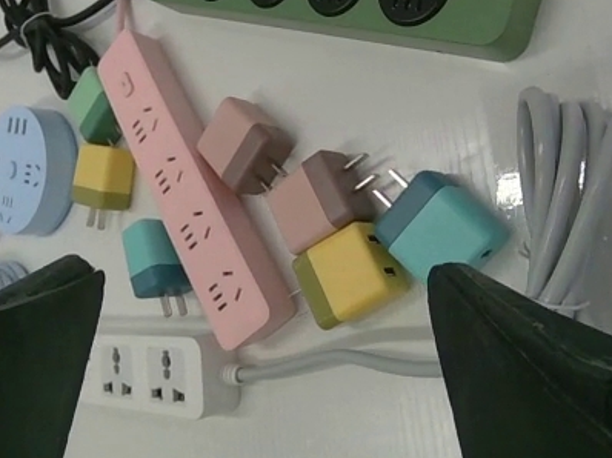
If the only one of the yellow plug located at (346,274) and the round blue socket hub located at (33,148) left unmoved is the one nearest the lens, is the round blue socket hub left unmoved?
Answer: No.
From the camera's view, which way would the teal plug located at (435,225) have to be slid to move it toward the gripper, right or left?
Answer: Left.
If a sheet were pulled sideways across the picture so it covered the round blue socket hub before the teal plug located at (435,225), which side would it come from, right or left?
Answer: Left.
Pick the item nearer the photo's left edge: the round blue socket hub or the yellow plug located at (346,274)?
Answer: The round blue socket hub.
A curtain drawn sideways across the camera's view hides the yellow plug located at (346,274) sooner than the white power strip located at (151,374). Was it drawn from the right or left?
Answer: Right.
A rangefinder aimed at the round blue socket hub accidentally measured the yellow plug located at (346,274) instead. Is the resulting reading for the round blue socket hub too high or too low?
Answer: Too low.
